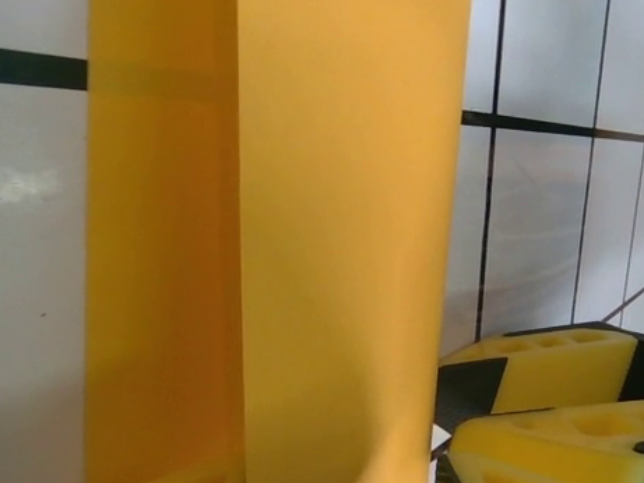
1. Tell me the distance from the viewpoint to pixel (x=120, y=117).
Around 8.0 cm.
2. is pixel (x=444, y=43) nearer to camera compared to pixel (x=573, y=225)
Yes.
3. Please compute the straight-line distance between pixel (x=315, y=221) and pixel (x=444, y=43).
Around 6.8 cm.
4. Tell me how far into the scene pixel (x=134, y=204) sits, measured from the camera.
Around 8.3 cm.
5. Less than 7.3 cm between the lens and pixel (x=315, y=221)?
No.
